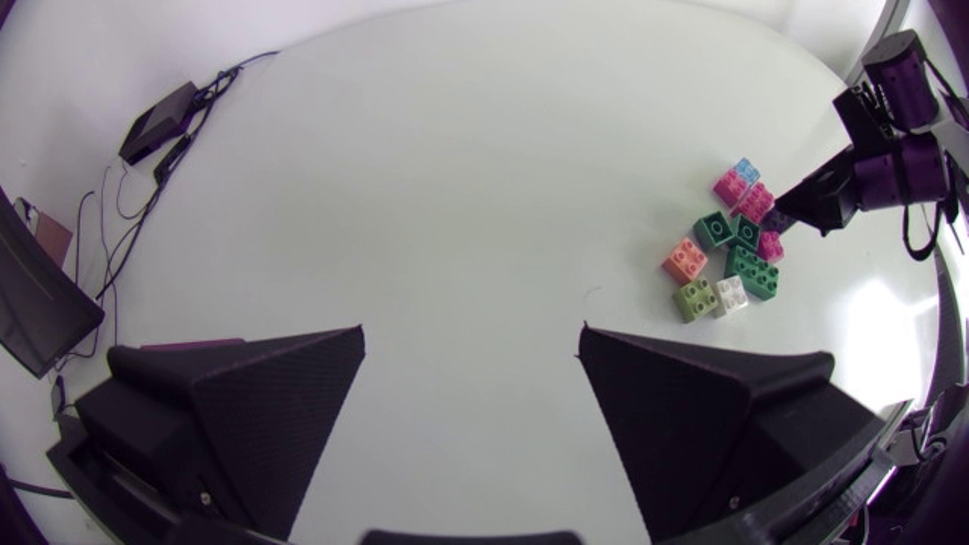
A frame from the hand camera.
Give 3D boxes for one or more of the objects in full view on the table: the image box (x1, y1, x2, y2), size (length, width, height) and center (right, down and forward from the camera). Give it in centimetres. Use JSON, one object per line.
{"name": "dark green toy block", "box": [674, 276, 719, 322], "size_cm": [3.6, 3.1, 2.1], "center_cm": [18.9, 2.9, 26.9]}
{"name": "pink toy block", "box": [663, 238, 707, 286], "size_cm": [3.6, 3.2, 2.2], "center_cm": [18.4, -0.5, 28.1]}
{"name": "dark green toy block", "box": [693, 210, 734, 251], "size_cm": [4.8, 3.1, 2.2], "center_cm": [22.8, -3.6, 28.9]}
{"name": "dark green toy block", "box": [730, 213, 760, 254], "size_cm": [4.7, 3.6, 2.1], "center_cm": [27.1, -2.8, 28.3]}
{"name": "pink toy block", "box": [713, 170, 748, 207], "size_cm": [3.7, 3.1, 2.2], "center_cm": [27.3, -8.5, 30.3]}

